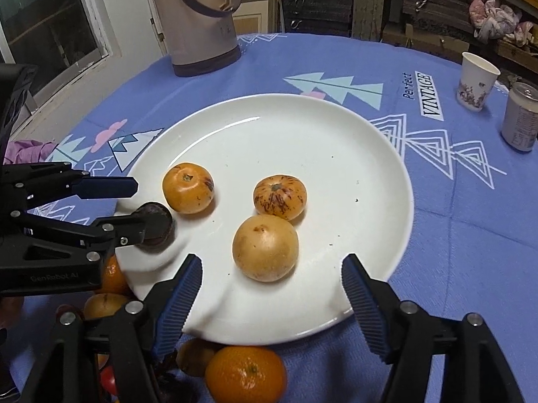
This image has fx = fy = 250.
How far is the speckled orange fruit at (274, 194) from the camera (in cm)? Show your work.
Real span ~ 4.0 cm
Edge pixels: (254, 189), (306, 203)
Span in pixels = sqrt((306 - 254)**2 + (203 - 189)**2) = 54 px
Distance = focal length * real span / span in pixels = 250 * 4.0 / 54 = 18.5 cm
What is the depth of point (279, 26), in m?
1.156
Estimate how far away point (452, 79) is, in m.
0.347
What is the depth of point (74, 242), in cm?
10.0
